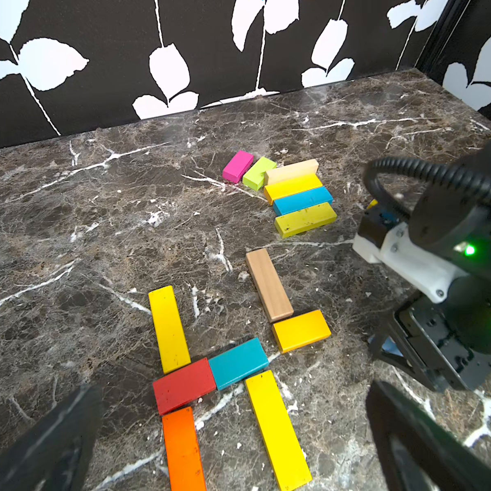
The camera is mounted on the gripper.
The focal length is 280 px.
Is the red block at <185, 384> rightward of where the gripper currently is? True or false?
false

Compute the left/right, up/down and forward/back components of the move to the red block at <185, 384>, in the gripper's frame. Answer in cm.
left 4.4 centimeters / down 16.2 centimeters / forward 12.4 centimeters

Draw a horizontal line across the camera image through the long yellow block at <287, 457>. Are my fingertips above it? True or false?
true

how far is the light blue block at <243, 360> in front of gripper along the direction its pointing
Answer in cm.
approximately 14.3 centimeters

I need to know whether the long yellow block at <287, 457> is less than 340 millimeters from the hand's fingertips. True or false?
true

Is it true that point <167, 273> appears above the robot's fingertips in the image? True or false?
true

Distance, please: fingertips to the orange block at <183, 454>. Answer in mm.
approximately 208 millimeters

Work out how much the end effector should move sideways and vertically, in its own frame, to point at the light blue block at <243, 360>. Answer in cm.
right 1.5 centimeters / down 15.2 centimeters

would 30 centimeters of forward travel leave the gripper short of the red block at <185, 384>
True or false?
false

